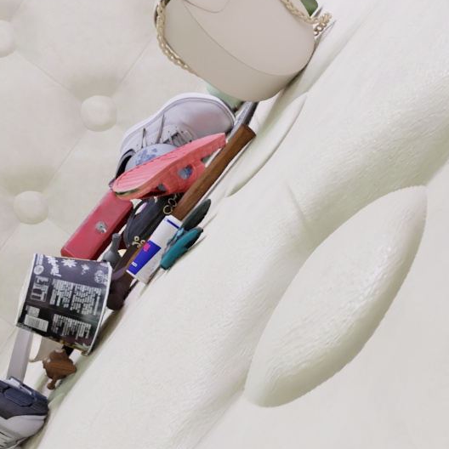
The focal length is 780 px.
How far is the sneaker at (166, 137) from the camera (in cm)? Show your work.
Edge pixels: (118, 163), (233, 115)
Real size parallel to the image plane ≈ 21.3 cm
Apparent size = √((233 − 118)² + (163 − 115)²) = 125 px
Depth = focal length × real size ÷ apparent size = 780 × 21.3 ÷ 125 = 132.9 cm
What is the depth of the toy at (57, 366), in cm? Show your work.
Edge pixels: (47, 387), (75, 365)
Real size parallel to the image plane ≈ 5.2 cm
Apparent size = √((75 − 47)² + (387 − 365)²) = 36 px
Depth = focal length × real size ÷ apparent size = 780 × 5.2 ÷ 36 = 112.7 cm
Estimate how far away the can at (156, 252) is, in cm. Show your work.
Edge pixels: (177, 218), (134, 279)
Real size parallel to the image plane ≈ 9.7 cm
Apparent size = √((177 − 134)² + (279 − 218)²) = 75 px
Depth = focal length × real size ÷ apparent size = 780 × 9.7 ÷ 75 = 100.9 cm
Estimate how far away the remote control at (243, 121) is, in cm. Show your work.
Edge pixels: (246, 102), (230, 137)
Real size parallel to the image plane ≈ 5.8 cm
Apparent size = √((246 − 230)² + (137 − 102)²) = 38 px
Depth = focal length × real size ÷ apparent size = 780 × 5.8 ÷ 38 = 119.1 cm
